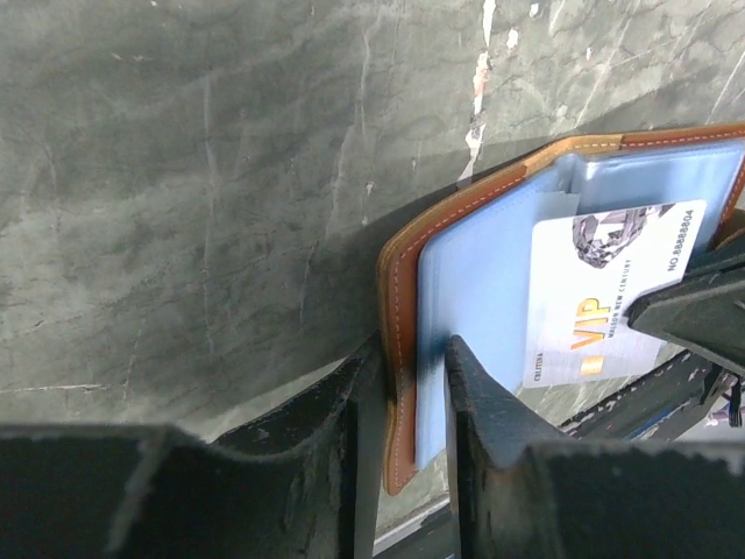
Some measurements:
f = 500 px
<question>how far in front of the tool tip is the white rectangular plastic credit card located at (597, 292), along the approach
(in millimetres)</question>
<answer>25 mm</answer>
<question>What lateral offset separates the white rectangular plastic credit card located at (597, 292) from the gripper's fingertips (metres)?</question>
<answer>0.060 m to the right</answer>
